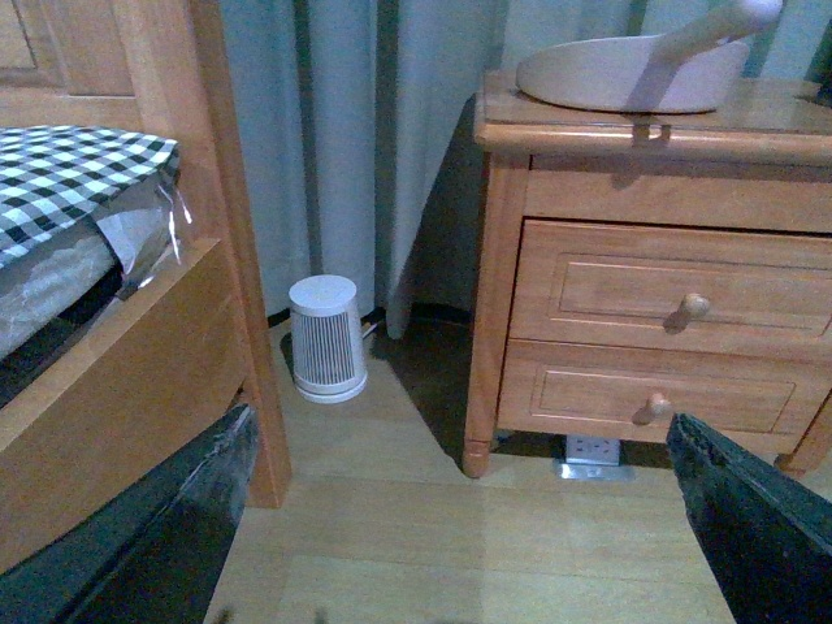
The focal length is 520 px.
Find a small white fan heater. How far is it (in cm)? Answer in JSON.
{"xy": [326, 339], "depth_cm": 84.5}
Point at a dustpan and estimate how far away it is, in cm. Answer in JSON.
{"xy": [625, 72], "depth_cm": 48.6}
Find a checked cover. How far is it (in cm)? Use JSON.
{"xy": [72, 170], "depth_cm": 34.5}
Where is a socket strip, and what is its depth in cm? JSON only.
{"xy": [593, 453], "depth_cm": 78.3}
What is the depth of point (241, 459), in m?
0.092
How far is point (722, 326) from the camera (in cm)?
56.7
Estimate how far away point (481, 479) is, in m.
0.765
